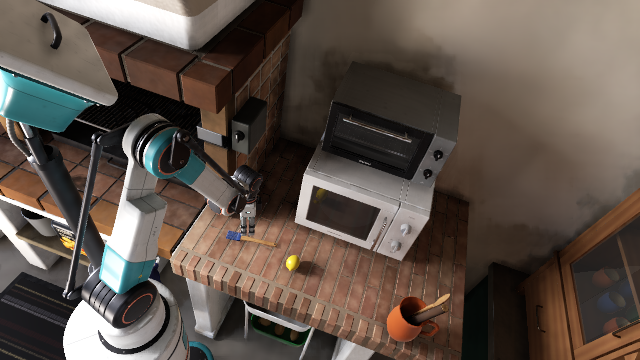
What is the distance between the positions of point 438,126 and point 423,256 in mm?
618

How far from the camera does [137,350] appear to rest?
100.1 cm

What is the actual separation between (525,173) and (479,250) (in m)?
0.615

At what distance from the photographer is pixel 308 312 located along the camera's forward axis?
1.372 metres

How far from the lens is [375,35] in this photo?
1.436 meters

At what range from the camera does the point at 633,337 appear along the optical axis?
3.945ft

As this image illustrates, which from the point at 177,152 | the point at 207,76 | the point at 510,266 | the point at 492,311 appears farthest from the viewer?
the point at 510,266

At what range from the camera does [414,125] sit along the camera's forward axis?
124.9cm

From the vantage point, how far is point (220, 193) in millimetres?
1019

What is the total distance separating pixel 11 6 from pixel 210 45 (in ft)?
1.636

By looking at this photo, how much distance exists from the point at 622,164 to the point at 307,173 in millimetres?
1259

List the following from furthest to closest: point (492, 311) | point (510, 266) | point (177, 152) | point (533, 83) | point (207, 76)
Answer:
point (510, 266) > point (492, 311) > point (533, 83) > point (207, 76) > point (177, 152)

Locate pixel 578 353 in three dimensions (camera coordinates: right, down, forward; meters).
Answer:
(0.977, 0.656, 1.411)

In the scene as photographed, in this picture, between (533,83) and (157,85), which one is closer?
(157,85)

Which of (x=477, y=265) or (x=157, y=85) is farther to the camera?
(x=477, y=265)

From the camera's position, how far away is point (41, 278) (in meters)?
2.212

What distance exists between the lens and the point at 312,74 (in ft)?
5.388

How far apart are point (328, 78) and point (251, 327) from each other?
151.2 cm

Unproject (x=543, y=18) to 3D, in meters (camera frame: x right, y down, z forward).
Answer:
(0.733, -0.530, 1.225)

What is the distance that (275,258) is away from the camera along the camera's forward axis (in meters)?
1.491

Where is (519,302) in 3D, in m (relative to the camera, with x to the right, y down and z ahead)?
(1.057, 0.649, 1.980)

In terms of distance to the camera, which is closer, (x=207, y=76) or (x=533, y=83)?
(x=207, y=76)

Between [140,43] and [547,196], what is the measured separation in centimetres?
173.5
